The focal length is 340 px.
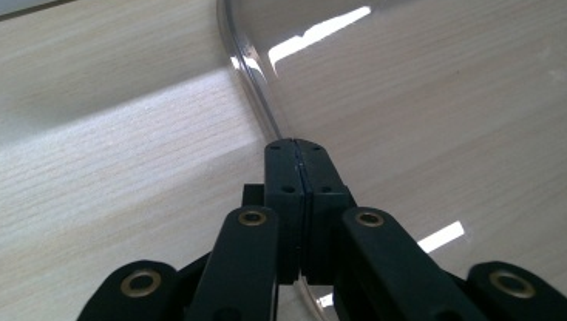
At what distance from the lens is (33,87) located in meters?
0.11

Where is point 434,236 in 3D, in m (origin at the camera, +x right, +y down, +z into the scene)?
(0.055, 0.028, 0.123)

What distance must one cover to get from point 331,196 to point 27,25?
0.400 ft

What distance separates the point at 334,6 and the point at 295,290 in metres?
0.11

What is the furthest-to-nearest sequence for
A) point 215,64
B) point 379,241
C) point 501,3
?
point 501,3, point 215,64, point 379,241

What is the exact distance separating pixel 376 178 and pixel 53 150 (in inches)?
4.41

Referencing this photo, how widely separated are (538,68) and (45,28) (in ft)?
0.64

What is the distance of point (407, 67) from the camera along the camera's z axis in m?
0.14

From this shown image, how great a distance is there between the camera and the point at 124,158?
0.11m

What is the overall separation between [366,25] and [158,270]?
0.12 meters

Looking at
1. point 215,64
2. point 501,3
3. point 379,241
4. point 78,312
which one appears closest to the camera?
point 379,241

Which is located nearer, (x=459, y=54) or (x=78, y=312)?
(x=78, y=312)

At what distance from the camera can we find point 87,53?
4.60 inches

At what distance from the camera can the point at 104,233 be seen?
4.15 inches

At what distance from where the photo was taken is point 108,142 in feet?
0.37

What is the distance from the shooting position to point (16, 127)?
108 mm

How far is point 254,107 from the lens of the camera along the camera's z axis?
122 mm

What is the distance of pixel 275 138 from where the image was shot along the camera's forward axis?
4.77 inches

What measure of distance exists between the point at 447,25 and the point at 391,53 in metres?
0.03

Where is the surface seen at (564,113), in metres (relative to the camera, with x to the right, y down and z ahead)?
(0.116, -0.019, 0.143)

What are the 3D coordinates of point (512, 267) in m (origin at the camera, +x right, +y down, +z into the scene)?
(0.042, 0.020, 0.063)

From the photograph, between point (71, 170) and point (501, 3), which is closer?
point (71, 170)

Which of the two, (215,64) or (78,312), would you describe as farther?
(215,64)
